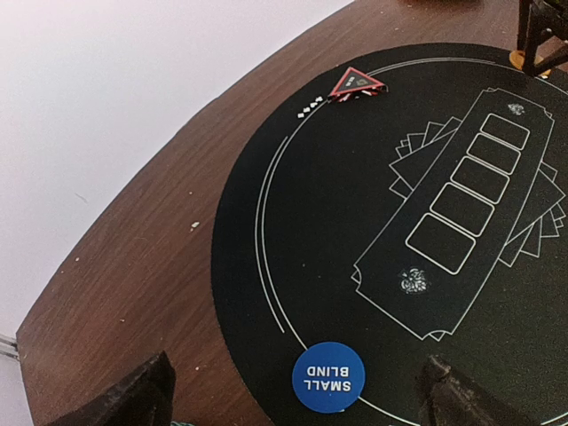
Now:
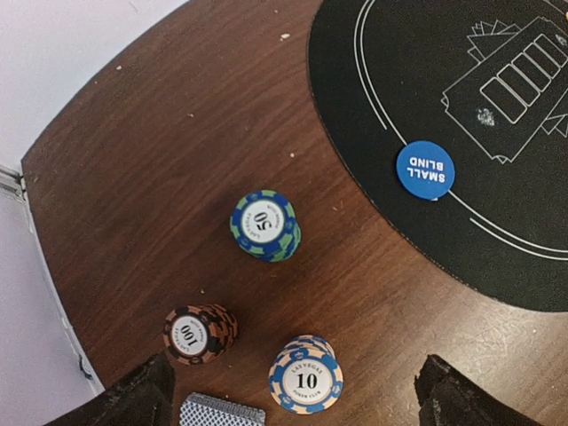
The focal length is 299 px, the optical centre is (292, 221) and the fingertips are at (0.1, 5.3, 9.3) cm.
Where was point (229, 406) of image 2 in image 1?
out of view
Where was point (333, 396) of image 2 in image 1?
out of view
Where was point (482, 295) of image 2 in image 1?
out of view
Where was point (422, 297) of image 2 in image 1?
out of view
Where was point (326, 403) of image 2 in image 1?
out of view
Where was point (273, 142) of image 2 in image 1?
[182, 353]
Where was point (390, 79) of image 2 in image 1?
[290, 264]
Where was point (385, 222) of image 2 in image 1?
out of view
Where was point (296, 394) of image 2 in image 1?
out of view
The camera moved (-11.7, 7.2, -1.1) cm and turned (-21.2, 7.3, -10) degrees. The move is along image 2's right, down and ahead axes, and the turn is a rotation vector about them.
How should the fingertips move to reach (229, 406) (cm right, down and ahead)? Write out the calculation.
Same point in image 1: out of view, so can't triangulate
Depth by eye ≈ 19.4 cm
Right of the camera ≈ -4.8 cm
Down from the camera ≈ 14.0 cm
From the fingertips = (right, down, depth) - fingertips = (-4.8, 14.0, 19.4) - (0.1, 5.3, 9.3) = (-4.9, 8.7, 10.1) cm
Between the fingers? no
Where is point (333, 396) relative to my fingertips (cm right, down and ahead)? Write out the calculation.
Same point in image 1: out of view, so can't triangulate
Depth by eye ≈ 14.8 cm
Right of the camera ≈ 2.3 cm
Down from the camera ≈ 9.8 cm
From the fingertips = (right, down, depth) - fingertips = (2.3, 9.8, 14.8) - (0.1, 5.3, 9.3) = (2.2, 4.5, 5.5) cm
Between the fingers? no
